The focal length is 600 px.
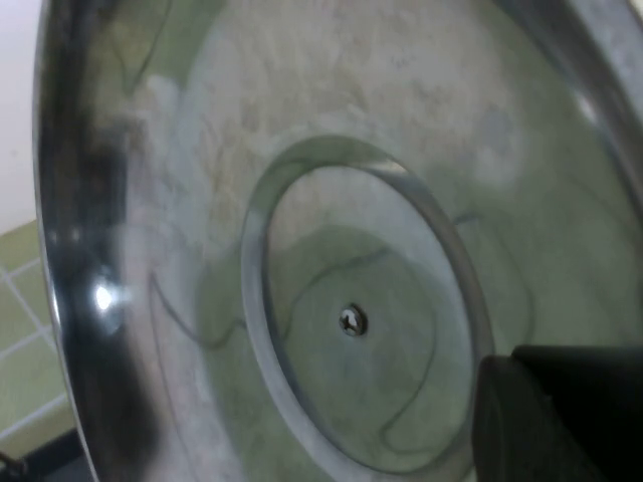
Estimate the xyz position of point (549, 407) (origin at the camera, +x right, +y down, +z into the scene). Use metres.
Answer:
(0.034, 0.024, 0.091)

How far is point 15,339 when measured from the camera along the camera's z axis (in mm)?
348

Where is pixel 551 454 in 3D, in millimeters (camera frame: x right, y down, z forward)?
(30, 26, 78)

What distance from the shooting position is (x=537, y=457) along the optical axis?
0.08 metres

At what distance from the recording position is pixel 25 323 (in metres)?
0.35

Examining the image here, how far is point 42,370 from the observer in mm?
342

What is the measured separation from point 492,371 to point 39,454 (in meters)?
0.28

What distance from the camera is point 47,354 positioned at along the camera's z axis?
0.35 m

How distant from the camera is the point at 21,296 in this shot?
363 mm

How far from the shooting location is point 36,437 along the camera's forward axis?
0.32 metres

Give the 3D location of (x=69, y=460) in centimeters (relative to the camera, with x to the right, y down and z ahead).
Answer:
(-12.7, 10.9, 31.4)

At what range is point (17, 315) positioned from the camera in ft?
1.17

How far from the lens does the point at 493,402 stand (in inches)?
3.78
